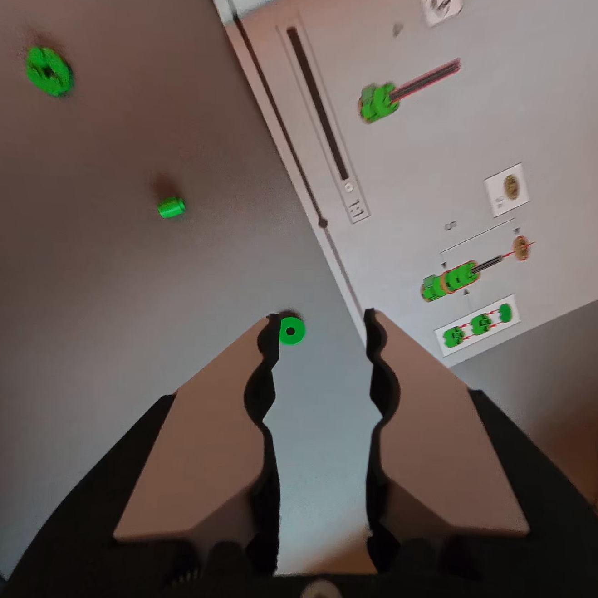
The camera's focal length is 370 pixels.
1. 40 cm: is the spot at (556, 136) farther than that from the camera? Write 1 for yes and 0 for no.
0
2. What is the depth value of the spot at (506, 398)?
Approx. 21.3 cm.
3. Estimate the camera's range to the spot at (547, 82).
Approx. 18.4 cm.
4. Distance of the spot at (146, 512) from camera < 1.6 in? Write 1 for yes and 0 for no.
0
